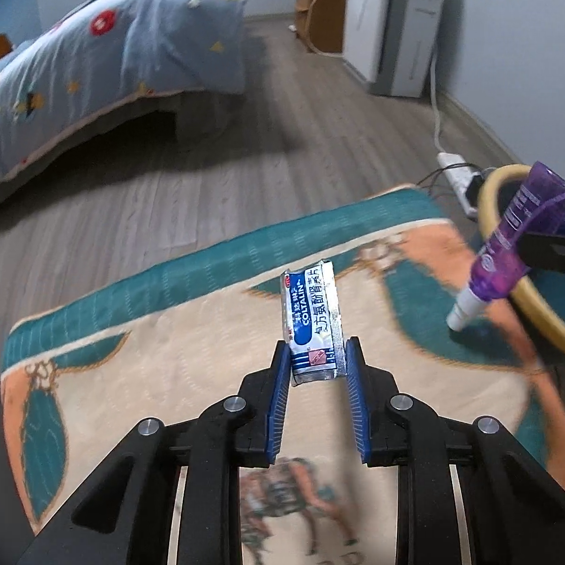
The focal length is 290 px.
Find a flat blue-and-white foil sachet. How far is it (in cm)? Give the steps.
Pixel: (313, 325)
Edge pixels: (303, 268), (320, 380)
Apparent size = sqrt((320 - 303)^2 + (380 - 268)^2) = 113 px
Real size: about 5.2 cm
Depth = focal length * real size / apparent size = 290 * 5.2 / 113 = 13.3 cm
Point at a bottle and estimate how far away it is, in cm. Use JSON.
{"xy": [509, 245], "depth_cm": 12.8}
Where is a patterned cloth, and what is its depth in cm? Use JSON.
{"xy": [170, 367], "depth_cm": 18.4}
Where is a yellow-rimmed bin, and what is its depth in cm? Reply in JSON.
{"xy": [554, 330], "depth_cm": 17.8}
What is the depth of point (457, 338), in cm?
19.8
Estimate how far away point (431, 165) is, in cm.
69.5
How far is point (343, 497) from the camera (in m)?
0.15
